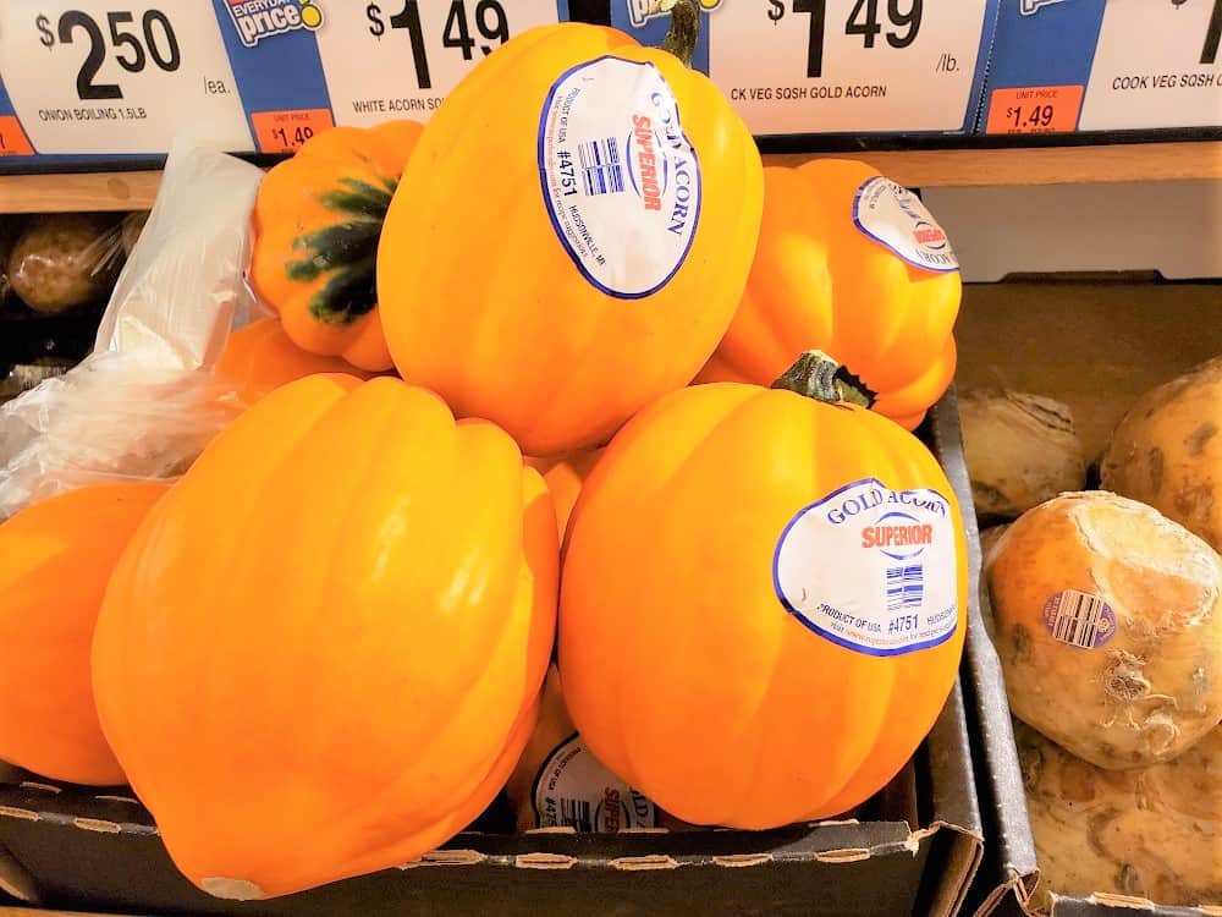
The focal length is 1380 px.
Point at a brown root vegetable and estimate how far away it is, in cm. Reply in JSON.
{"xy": [1018, 450], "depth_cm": 56.1}
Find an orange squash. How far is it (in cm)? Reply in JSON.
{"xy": [328, 636], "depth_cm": 33.2}
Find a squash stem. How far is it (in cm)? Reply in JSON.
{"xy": [825, 380], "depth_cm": 39.1}
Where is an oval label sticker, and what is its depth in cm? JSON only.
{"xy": [620, 175], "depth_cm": 37.1}
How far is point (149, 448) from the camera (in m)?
0.481
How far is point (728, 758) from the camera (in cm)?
35.5
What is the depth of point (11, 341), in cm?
66.5
